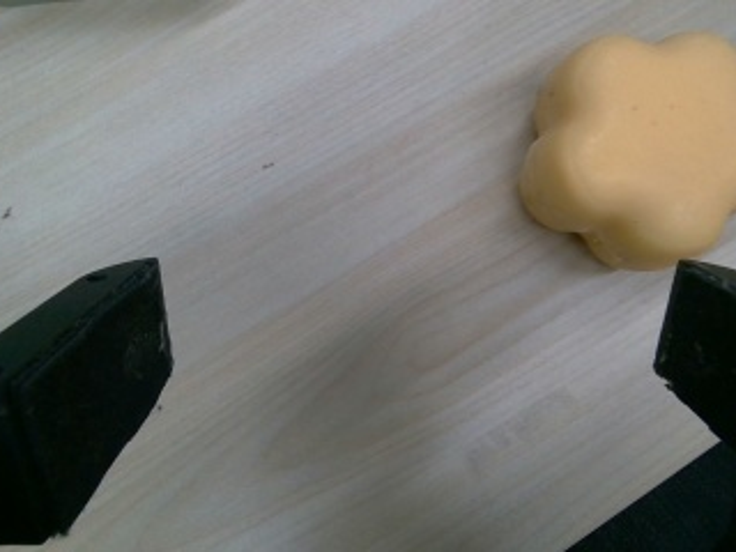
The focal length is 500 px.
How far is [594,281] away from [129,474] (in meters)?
0.15

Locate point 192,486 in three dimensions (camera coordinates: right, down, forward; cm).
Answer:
(-5.0, 6.0, 14.2)

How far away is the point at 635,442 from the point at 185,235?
0.492 ft

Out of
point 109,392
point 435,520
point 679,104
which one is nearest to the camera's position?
point 109,392

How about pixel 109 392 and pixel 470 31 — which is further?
pixel 470 31

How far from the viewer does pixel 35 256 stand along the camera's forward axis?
14.5cm

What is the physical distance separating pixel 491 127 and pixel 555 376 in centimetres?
8.0

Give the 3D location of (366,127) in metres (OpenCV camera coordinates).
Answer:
(0.000, -0.046, 0.155)

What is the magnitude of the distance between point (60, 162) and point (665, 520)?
21.1 centimetres

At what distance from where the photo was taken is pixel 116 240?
0.15m

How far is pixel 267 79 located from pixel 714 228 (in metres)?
0.13

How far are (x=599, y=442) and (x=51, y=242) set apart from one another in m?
0.17

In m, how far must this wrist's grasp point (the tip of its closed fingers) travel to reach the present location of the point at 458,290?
0.04

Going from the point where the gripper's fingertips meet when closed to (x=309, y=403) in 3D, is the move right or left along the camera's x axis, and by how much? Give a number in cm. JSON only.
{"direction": "left", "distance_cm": 3.0}

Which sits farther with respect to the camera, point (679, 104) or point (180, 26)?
point (180, 26)

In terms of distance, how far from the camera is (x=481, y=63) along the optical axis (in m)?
0.16

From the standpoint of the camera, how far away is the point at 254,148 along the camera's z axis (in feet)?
0.50

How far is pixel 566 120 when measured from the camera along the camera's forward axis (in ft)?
0.42

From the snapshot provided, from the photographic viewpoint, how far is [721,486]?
149mm

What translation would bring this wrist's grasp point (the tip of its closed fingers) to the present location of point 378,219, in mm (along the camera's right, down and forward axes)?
(-10, -24, 40)

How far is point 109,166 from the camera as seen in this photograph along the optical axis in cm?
14.9

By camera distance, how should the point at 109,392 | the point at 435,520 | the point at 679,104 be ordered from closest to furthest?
the point at 109,392
the point at 679,104
the point at 435,520

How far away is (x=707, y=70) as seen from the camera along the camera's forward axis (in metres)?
0.13

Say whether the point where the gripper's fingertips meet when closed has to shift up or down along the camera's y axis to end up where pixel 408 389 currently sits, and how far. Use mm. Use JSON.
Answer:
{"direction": "down", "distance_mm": 27}

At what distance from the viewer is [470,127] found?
0.16 meters

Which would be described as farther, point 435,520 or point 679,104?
point 435,520

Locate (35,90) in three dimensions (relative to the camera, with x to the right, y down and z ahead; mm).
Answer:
(-100, -56, 150)
